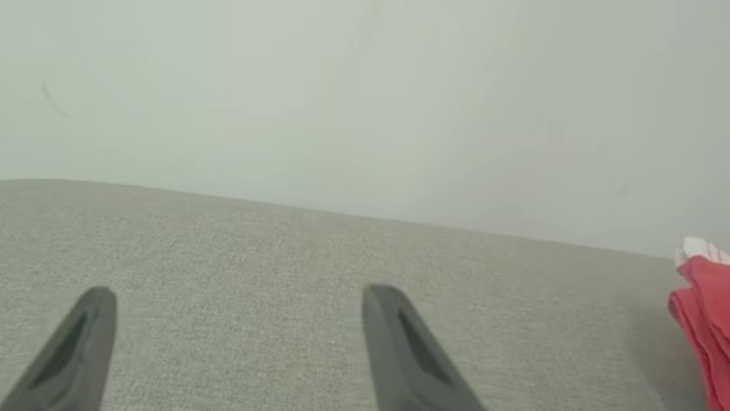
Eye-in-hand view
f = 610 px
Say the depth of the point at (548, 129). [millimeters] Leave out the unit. 647
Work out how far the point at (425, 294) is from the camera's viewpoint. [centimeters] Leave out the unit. 36.9
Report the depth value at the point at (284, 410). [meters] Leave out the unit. 0.257
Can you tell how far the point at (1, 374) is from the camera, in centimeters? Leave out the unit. 24.6
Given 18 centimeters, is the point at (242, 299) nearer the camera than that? No
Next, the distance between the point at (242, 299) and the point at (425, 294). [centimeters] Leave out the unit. 10.9
